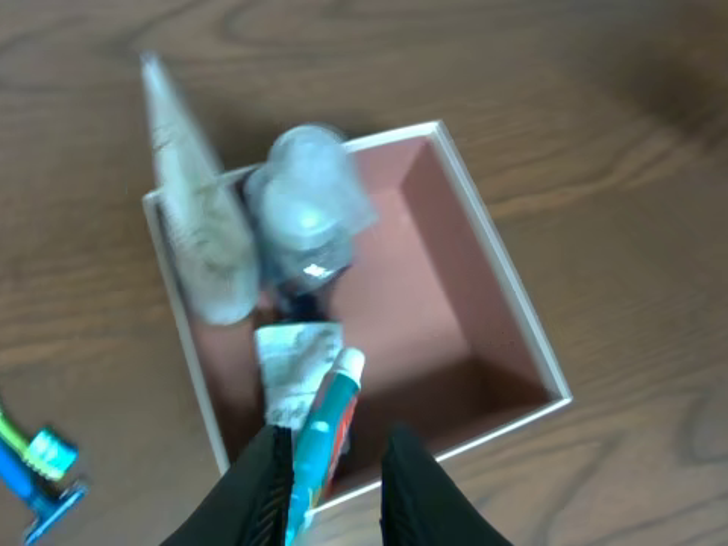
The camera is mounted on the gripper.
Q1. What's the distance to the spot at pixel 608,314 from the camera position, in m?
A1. 0.413

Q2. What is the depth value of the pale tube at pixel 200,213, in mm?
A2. 187

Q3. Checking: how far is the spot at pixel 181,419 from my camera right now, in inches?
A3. 12.6

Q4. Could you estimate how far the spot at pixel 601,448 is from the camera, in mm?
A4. 376

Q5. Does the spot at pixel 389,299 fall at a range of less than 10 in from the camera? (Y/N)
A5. N

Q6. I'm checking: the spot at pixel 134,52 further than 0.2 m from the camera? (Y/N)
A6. Y

